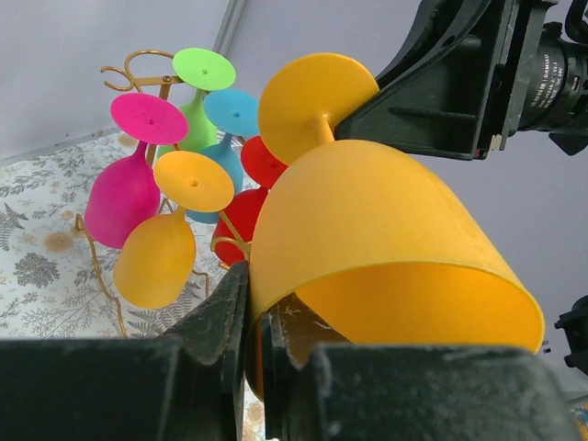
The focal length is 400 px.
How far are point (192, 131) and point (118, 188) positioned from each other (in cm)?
14.4

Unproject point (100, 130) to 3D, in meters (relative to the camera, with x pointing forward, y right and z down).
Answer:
(0.795, -0.404, -0.187)

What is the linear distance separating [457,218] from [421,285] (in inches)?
1.97

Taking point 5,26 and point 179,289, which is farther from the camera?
point 5,26

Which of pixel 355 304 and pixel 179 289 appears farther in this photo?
pixel 179 289

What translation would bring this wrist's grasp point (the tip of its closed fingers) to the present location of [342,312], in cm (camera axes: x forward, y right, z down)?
(1.4, 3.3, 1.7)

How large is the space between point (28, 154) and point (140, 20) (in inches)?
12.36

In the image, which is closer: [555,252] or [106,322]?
[106,322]

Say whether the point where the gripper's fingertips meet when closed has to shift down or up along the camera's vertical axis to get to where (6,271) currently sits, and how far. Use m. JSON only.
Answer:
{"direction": "down", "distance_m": 0.054}

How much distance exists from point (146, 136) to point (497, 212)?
0.645 meters

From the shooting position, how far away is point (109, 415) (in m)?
0.028

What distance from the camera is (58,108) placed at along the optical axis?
677mm

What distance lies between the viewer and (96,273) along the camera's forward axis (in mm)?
602

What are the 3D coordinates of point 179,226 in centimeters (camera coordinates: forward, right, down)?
(38.8, -11.5, 0.6)

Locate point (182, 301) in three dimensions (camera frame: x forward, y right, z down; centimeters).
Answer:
(64.2, -18.6, 13.5)

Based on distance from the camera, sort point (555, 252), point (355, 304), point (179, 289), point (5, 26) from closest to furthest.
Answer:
point (355, 304) → point (179, 289) → point (5, 26) → point (555, 252)

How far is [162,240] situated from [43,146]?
492 mm

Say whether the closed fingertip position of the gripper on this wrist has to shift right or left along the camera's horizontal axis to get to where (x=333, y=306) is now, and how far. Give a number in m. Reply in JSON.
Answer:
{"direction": "right", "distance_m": 0.029}

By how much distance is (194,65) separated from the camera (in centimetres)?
46.4

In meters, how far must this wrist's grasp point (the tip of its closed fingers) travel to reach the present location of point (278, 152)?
0.118

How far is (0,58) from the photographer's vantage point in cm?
53.4

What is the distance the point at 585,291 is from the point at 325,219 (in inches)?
31.60

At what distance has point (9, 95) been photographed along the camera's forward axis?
585mm

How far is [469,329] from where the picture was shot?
0.455 ft

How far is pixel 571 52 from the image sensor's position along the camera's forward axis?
9.84 inches

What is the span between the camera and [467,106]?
233 mm

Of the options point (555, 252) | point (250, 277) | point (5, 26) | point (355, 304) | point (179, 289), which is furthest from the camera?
point (555, 252)
